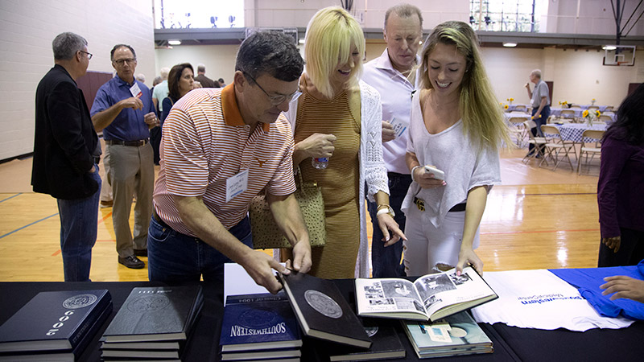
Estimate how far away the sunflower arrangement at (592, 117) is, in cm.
739.1
